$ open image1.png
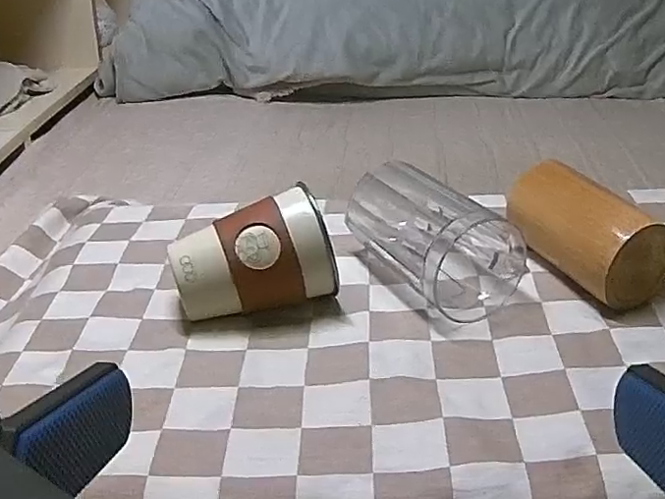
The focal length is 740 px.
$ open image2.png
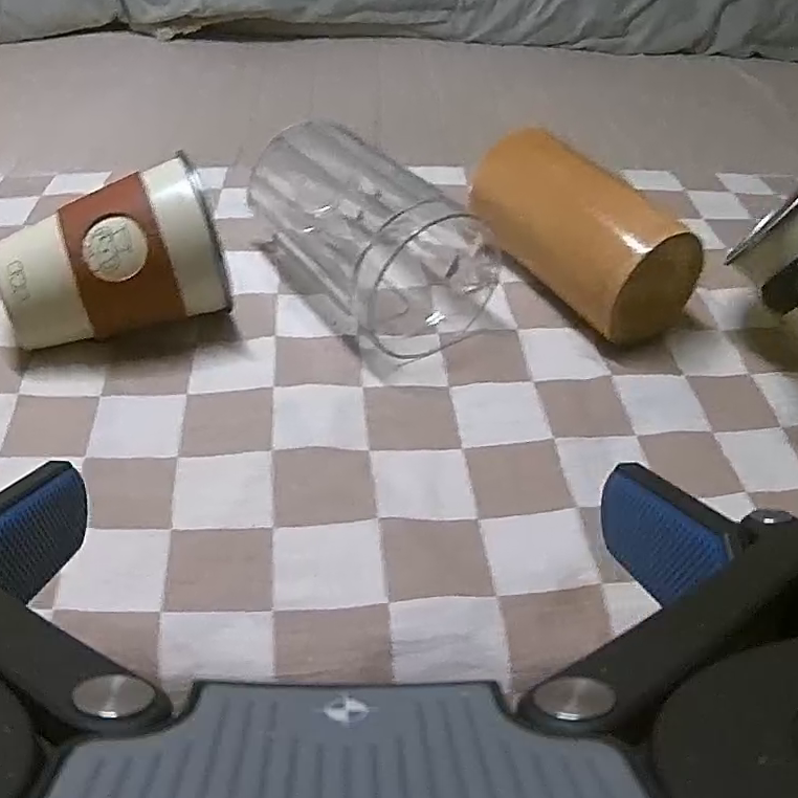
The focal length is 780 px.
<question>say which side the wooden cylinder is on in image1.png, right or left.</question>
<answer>Right.</answer>
